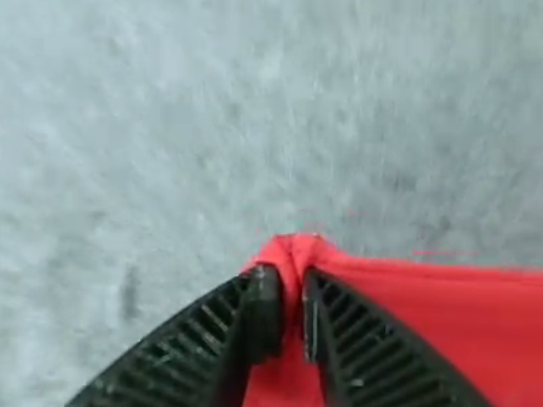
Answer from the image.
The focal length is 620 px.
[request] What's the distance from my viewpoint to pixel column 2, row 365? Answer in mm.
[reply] Around 213 mm
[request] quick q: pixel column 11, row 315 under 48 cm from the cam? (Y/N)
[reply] Y
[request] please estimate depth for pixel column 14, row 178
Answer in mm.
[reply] Around 220 mm
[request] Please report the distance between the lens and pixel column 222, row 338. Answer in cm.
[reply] Around 10.9 cm
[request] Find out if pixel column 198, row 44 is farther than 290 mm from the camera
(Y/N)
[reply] N
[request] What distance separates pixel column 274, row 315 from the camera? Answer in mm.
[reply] Around 122 mm
